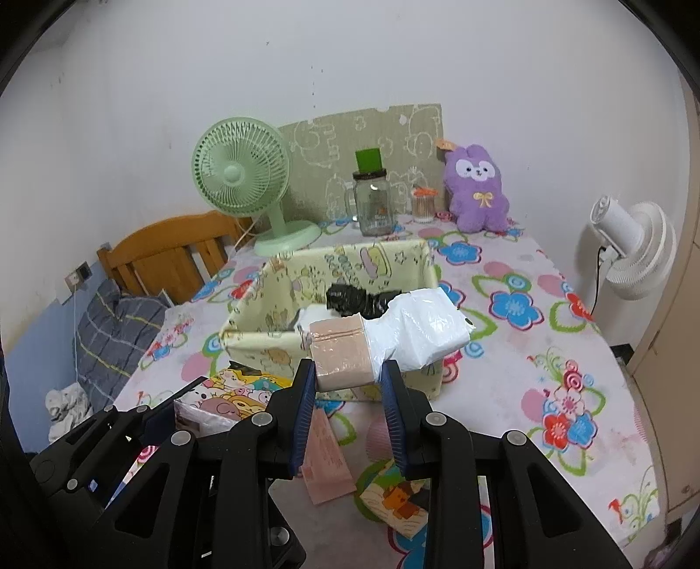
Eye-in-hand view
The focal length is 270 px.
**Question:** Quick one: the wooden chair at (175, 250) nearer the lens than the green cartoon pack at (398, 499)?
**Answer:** no

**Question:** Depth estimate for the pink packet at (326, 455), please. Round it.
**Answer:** I'd say 21 cm.

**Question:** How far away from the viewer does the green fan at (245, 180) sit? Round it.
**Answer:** The depth is 45 cm.

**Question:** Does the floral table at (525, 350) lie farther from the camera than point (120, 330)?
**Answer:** no

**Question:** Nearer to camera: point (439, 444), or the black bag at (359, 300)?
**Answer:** That would be point (439, 444).

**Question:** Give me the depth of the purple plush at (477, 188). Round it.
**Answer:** Close to 48 cm.

